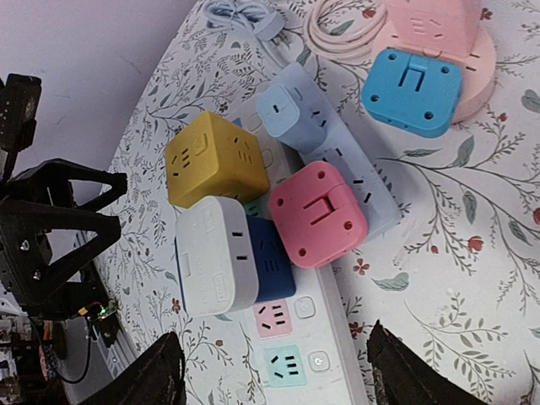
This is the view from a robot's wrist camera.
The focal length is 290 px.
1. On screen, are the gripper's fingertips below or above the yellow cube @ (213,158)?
below
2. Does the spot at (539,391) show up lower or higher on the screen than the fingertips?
lower
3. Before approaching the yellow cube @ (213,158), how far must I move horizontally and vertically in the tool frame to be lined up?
left by 41 millimeters, up by 31 millimeters
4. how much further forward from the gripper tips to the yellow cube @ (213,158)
125 millimeters
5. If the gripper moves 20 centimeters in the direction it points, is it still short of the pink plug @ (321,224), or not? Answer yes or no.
no
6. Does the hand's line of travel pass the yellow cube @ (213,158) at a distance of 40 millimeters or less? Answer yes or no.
no
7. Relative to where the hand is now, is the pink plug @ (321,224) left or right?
right
